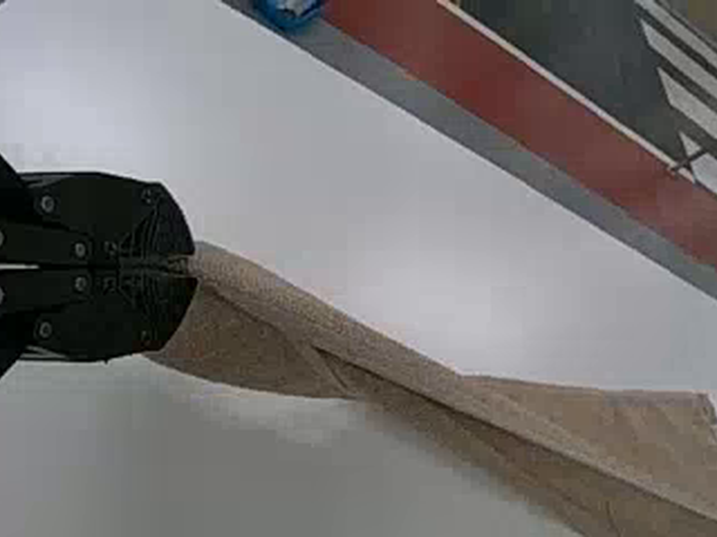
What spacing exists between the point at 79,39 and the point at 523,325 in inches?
21.43

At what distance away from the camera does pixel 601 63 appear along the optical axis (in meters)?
3.670

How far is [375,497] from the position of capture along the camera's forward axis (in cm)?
39.8

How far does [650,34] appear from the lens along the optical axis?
4845 mm

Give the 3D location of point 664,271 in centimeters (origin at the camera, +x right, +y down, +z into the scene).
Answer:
(49.1, 0.5, 77.6)

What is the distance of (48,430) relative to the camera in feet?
1.037

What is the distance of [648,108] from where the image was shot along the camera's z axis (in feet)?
12.169

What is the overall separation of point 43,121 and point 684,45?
664.3cm

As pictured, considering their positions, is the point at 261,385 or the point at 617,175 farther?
the point at 617,175

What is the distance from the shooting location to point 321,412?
41.1cm

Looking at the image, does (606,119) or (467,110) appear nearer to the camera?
(467,110)

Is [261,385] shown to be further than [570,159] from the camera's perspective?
No

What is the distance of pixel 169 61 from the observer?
1.592ft

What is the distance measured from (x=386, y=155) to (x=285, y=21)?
1599mm

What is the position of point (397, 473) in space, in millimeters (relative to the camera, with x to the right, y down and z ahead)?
(34, 176, 417)

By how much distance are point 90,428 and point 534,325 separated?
0.464 meters

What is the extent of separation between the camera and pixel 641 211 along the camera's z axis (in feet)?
9.058
